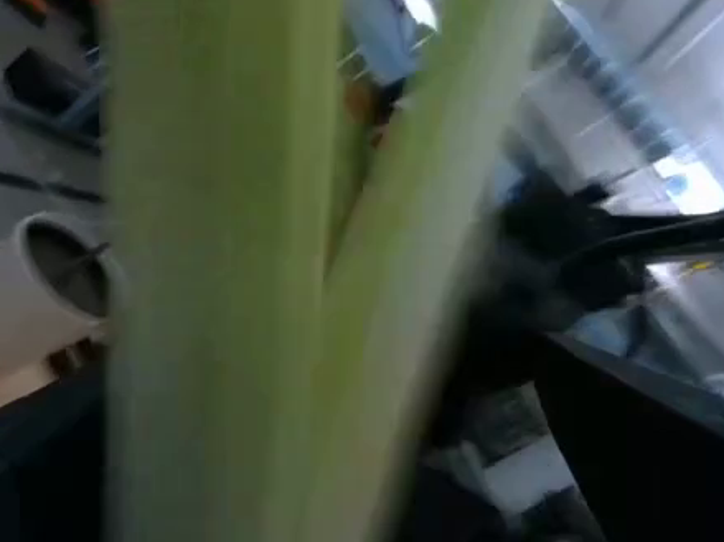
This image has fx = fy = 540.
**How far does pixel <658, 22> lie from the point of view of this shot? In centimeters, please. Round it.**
380 cm.

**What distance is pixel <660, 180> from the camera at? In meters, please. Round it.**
4.10 m.

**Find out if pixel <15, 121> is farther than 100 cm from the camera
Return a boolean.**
True

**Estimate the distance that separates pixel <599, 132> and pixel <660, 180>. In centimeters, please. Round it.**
56 cm.

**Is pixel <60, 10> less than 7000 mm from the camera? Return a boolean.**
True

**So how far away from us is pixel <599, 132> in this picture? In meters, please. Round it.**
4.26 m.

